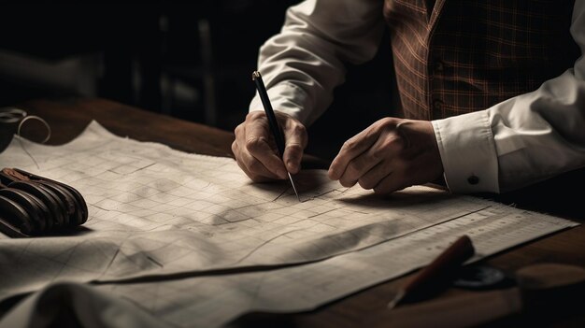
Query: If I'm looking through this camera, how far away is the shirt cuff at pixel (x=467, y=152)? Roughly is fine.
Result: Close to 128 cm.
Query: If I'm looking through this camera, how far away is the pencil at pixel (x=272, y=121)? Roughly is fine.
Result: Close to 135 cm.
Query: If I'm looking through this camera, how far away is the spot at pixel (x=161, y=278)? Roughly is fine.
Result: Close to 105 cm.
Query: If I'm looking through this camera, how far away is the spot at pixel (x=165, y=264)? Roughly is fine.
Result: Close to 108 cm.
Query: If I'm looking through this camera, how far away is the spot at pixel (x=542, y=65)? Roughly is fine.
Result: Close to 139 cm.
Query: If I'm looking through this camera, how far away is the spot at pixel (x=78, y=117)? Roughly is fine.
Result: Close to 161 cm.
